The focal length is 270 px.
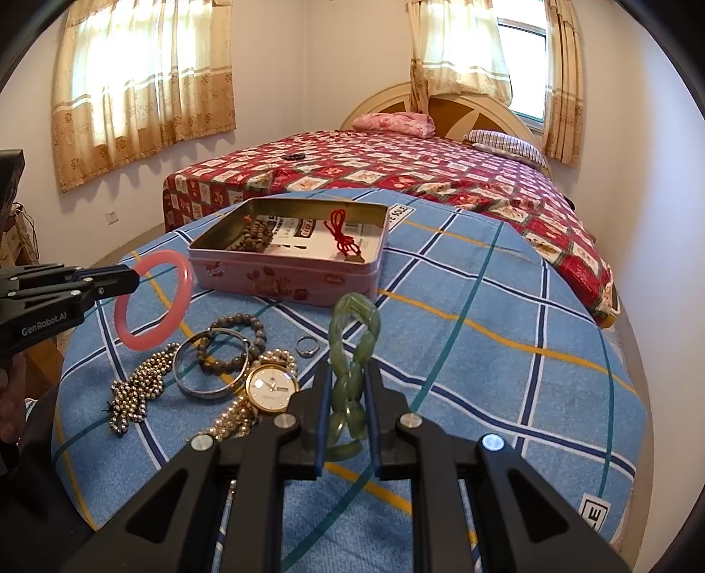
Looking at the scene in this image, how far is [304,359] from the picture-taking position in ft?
0.653

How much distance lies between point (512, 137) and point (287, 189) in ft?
5.955

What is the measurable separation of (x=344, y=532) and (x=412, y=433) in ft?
0.286

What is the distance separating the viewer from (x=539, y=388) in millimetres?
157

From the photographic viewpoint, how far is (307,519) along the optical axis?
0.343 ft

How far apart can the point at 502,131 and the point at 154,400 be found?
2427 mm

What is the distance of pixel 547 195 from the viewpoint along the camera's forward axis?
0.715m

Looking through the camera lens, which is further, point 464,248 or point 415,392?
point 464,248

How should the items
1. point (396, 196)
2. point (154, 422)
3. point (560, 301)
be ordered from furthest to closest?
point (396, 196), point (560, 301), point (154, 422)

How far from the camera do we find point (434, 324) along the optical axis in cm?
22.1

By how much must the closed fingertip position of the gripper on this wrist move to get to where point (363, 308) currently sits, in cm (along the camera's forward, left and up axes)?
(0.9, -0.9, 3.2)

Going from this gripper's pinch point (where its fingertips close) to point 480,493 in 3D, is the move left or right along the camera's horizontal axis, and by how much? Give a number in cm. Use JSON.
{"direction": "right", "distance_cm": 3.4}

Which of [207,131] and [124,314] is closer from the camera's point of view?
[124,314]

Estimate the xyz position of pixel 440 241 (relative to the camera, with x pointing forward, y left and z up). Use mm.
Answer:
(332, -126, 77)

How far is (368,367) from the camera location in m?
0.107

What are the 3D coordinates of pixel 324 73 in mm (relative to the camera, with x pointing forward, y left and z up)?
(2020, 200, 2309)

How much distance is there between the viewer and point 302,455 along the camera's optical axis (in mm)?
63

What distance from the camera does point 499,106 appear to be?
1450 mm

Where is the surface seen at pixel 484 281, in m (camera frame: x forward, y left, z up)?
(0.264, -0.151, 0.020)

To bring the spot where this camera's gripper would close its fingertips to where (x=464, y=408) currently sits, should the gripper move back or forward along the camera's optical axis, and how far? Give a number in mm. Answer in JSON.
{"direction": "forward", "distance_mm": 27}

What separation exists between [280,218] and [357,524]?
1.195 ft

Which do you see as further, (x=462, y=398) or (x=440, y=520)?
(x=462, y=398)

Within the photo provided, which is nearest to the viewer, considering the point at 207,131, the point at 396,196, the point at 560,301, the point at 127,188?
the point at 560,301

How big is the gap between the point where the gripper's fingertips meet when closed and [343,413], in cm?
3.1

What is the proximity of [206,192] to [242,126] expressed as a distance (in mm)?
1662

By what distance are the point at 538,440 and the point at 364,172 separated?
647 mm

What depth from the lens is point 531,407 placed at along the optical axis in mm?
148
